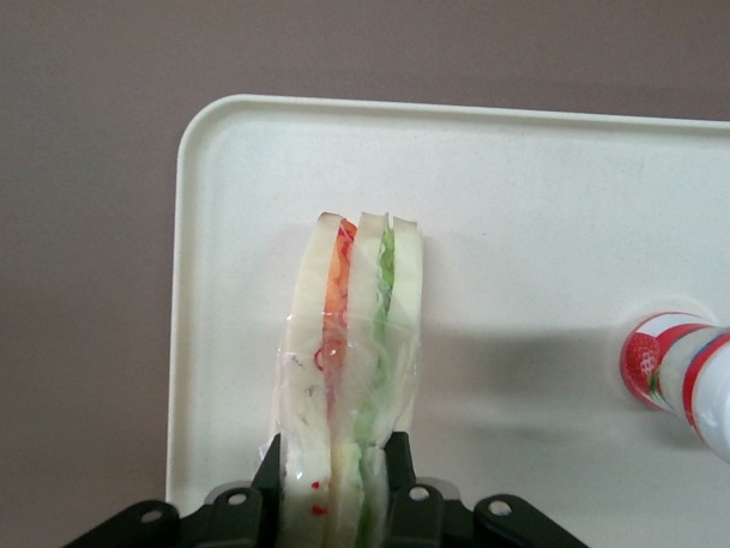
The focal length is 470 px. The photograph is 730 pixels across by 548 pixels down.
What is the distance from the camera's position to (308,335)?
0.146m

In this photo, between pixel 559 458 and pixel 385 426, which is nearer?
pixel 385 426

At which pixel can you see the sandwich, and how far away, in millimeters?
[349, 339], 142 millimeters

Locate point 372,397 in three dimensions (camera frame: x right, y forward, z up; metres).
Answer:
(0.002, 0.137, -0.037)

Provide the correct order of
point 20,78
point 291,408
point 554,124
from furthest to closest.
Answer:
point 20,78, point 554,124, point 291,408

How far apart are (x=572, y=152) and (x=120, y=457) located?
29.2 centimetres

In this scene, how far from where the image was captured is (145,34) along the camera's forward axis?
0.247 metres

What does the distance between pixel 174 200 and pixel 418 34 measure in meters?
0.153

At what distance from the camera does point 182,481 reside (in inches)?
9.79

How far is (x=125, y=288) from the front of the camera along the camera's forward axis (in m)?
0.253

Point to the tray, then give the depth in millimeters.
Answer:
(523, 232), 235 millimeters

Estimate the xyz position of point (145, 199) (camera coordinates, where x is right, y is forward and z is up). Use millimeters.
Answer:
(-117, 251, 40)

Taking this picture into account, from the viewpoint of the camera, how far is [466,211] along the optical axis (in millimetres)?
236

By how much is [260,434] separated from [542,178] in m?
0.199

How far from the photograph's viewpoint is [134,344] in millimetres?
254

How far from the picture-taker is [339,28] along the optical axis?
0.240 meters

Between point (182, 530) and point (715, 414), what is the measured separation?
0.575ft

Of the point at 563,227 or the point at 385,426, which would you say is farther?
the point at 563,227

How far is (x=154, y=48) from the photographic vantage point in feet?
0.811
